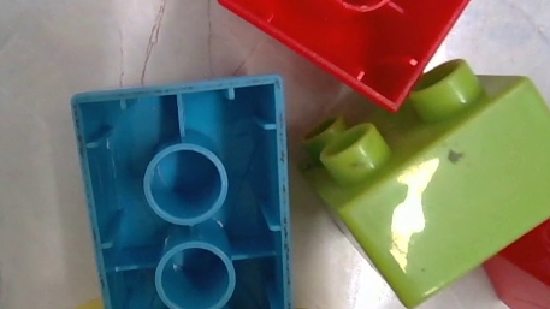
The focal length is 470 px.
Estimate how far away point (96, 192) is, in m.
0.071
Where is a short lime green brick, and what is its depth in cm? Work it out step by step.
Location: (441, 182)
Edges: (345, 229), (543, 101)
Span in the image = √((543 - 345)² + (229 - 101)²) = 236 px
True span ≈ 3.1 cm
Depth = focal length × true span / span in the image = 470 × 3.1 / 236 = 6.2 cm
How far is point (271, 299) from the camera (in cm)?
7.8
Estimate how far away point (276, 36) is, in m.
0.069
